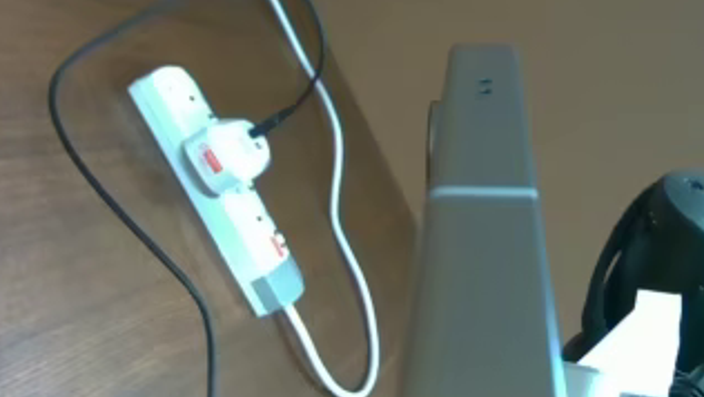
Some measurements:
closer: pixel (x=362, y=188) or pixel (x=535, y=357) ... pixel (x=535, y=357)
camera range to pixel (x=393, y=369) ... 73 cm
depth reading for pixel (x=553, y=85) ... 87 cm
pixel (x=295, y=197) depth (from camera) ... 71 cm
